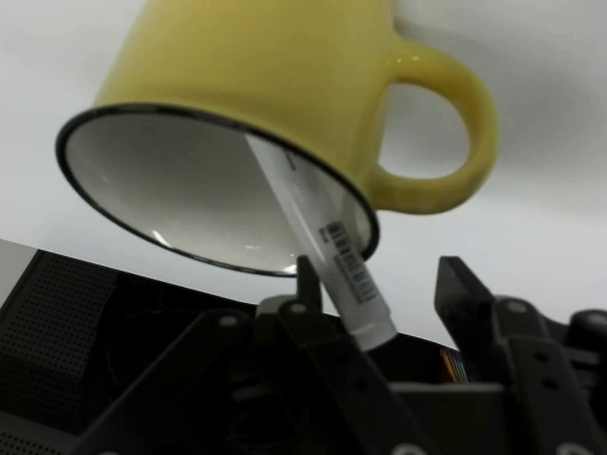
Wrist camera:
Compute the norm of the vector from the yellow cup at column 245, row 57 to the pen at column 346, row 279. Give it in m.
about 0.070 m
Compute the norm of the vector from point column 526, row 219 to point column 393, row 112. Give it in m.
about 0.099 m
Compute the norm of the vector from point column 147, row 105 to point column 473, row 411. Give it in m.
about 0.100 m
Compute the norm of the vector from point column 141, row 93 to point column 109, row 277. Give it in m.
about 0.781 m
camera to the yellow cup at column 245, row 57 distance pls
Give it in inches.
about 4.6 in
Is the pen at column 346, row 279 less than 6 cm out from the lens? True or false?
false
